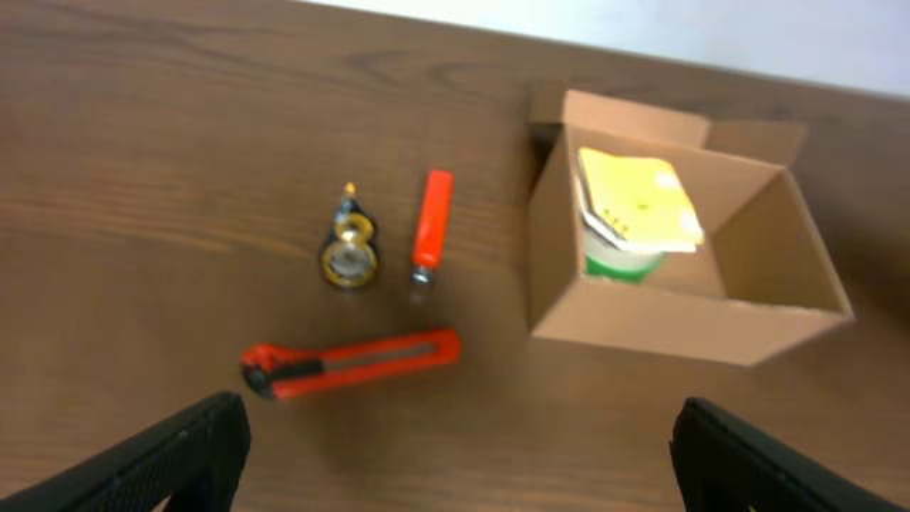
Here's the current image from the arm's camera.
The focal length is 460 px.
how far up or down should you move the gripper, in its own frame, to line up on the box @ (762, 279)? 10.8cm down
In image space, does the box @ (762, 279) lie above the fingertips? yes
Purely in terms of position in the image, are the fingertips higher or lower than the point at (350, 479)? higher
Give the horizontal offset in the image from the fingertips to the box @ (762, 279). 24.7cm right
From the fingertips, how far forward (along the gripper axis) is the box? 25.7cm
